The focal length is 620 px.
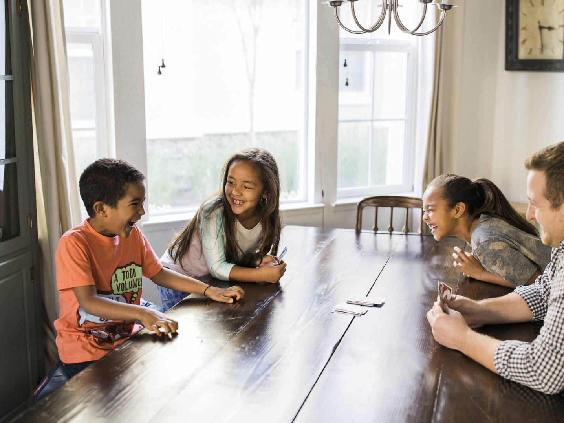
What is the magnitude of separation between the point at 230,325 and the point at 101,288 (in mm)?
517

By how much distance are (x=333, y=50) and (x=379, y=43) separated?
45 cm

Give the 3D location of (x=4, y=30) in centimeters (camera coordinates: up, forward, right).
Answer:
(73, 256, -112)

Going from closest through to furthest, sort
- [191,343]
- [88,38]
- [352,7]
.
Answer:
[191,343], [352,7], [88,38]

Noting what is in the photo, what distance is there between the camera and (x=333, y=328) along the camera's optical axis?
1800mm

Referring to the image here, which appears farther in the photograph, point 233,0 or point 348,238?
point 233,0

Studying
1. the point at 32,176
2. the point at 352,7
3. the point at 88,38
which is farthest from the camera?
the point at 88,38

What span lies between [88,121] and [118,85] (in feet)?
0.84

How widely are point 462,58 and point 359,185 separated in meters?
1.15

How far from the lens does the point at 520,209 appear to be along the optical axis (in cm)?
425

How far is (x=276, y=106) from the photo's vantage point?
4.02m

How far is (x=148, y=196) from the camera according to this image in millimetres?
3666

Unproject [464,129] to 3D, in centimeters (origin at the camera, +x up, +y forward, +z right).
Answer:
(60, 452, 135)

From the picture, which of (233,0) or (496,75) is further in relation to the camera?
(496,75)

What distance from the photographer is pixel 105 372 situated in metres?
1.52

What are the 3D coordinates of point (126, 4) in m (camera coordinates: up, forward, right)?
(1.08, 3.28, -0.81)

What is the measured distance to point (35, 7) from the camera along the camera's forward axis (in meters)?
2.73

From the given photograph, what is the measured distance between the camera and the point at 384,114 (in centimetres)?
439

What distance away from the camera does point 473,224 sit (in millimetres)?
2408

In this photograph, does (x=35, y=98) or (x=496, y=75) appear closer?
(x=35, y=98)

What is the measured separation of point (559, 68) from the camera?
405 centimetres

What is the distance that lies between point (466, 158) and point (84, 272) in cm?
336

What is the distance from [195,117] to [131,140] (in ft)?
1.60
